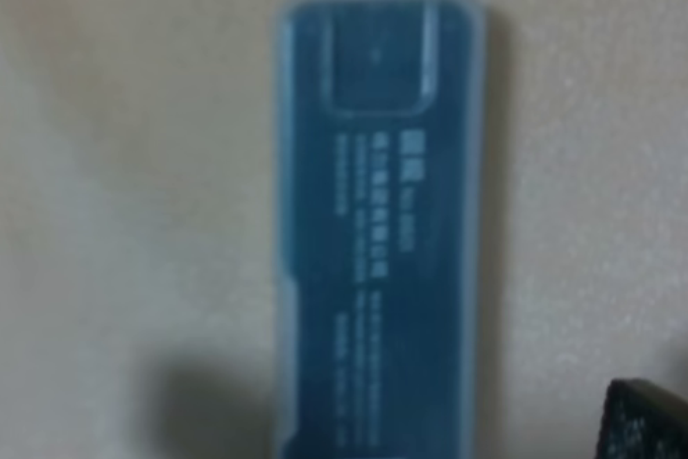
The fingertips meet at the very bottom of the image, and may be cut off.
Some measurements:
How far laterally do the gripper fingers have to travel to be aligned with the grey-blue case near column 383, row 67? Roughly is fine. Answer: Right by 2cm.
